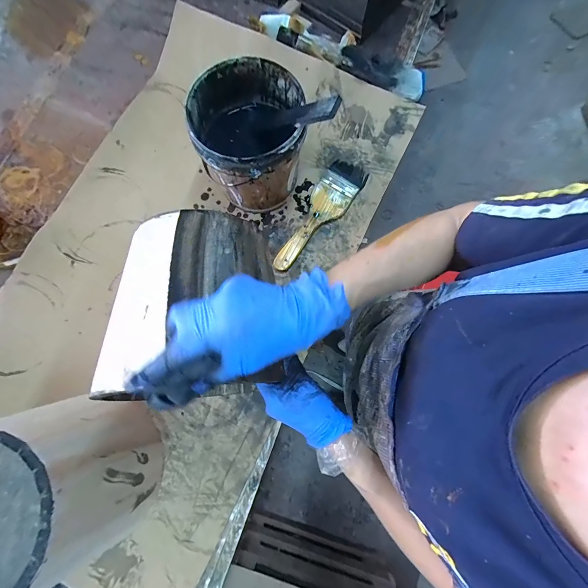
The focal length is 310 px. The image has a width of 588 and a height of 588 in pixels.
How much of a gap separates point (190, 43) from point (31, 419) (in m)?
0.711

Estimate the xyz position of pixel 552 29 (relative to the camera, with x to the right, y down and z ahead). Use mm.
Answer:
(1097, -1120, 1300)

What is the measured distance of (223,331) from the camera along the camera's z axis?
8.70 inches

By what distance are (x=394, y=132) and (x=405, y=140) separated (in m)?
0.027

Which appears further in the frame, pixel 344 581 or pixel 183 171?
pixel 344 581

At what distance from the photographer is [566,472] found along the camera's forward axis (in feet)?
0.482

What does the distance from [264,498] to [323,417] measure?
1035 millimetres

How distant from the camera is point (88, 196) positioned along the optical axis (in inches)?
23.03

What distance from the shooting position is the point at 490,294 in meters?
0.216

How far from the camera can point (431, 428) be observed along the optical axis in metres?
0.212

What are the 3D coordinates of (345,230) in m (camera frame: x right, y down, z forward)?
(0.097, -0.120, 0.580)

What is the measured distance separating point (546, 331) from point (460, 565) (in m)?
0.146

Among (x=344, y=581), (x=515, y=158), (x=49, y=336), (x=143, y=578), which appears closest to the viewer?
(x=143, y=578)

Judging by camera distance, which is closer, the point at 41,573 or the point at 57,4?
the point at 41,573

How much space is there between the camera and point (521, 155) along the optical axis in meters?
1.361

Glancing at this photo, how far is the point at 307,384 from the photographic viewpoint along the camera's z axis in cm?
31.9

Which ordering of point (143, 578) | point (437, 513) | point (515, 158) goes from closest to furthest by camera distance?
point (437, 513)
point (143, 578)
point (515, 158)

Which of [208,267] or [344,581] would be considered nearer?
[208,267]

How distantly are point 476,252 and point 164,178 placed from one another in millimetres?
569

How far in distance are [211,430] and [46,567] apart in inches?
9.23

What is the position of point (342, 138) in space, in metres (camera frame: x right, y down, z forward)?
(0.097, -0.314, 0.619)

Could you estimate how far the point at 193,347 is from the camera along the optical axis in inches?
8.49

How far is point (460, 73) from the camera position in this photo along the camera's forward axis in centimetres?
151.2
